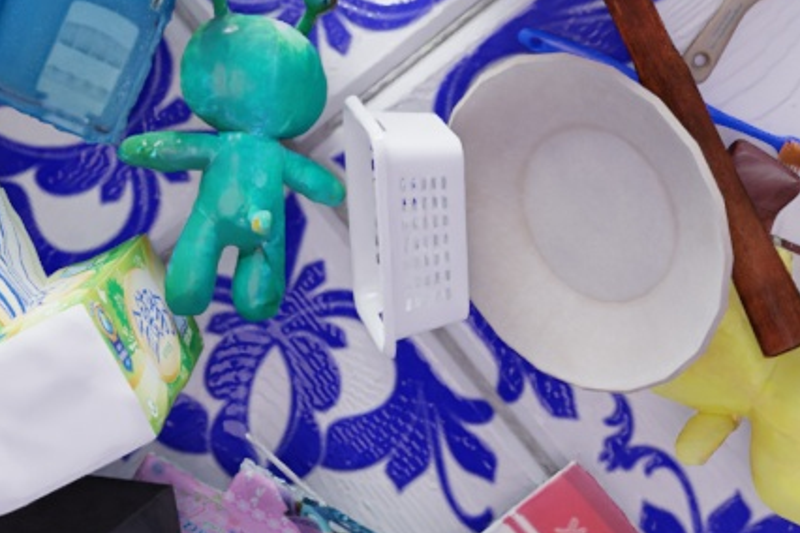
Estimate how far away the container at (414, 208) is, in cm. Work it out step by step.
Edge pixels: (383, 111), (392, 351)
Actual size ≈ 13.0 cm
Apparent size = √((392 - 383)² + (351 - 111)²) = 240 px
Focal length ≈ 1720 px
Depth = focal length × actual size / apparent size = 1720 × 13.0 / 240 = 93.2 cm
